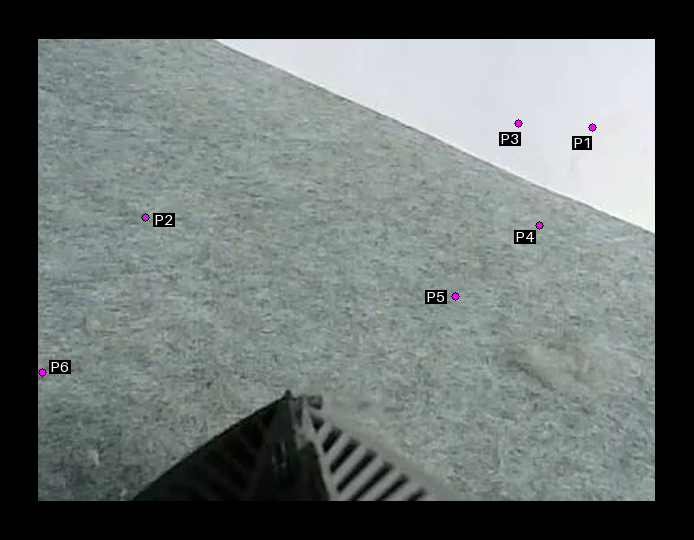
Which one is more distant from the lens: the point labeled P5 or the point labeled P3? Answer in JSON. {"value": "point labeled P3"}
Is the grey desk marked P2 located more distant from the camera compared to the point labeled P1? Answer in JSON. {"value": false}
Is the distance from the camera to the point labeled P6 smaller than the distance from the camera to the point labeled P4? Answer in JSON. {"value": true}
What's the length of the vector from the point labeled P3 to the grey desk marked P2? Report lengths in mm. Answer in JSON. {"value_mm": 232}
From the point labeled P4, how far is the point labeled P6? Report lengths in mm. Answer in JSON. {"value_mm": 271}
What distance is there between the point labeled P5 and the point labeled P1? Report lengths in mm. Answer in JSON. {"value_mm": 155}
